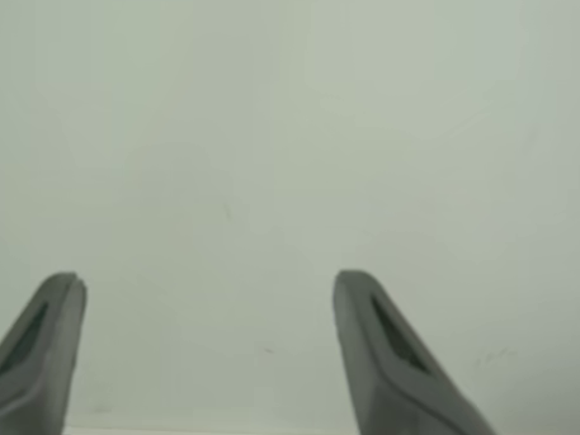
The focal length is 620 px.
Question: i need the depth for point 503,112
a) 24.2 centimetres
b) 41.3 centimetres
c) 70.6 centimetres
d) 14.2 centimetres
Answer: c

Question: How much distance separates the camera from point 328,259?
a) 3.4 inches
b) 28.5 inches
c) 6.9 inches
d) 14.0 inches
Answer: b

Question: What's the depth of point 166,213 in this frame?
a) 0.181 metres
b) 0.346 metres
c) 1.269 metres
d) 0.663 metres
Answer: d

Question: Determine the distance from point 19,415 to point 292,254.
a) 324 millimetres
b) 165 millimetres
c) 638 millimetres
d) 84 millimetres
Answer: c

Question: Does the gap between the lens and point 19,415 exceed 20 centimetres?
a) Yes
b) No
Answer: b

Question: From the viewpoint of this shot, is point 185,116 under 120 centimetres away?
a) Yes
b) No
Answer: a

